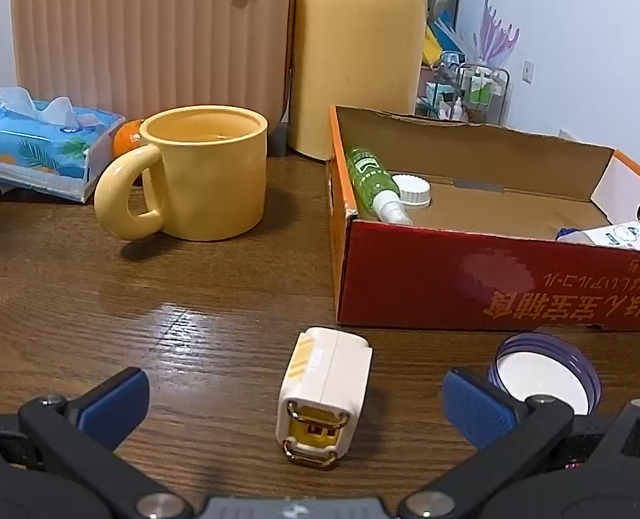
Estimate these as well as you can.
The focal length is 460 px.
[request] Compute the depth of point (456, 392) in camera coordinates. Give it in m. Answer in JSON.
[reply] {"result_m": 0.129}
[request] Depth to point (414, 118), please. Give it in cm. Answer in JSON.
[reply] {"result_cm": 42.1}
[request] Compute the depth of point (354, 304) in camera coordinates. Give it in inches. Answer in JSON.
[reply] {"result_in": 10.1}
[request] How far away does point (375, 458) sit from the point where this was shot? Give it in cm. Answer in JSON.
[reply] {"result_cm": 19.5}
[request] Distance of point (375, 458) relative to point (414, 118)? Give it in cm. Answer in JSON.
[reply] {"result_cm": 32.5}
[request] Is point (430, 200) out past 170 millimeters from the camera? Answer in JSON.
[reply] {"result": true}
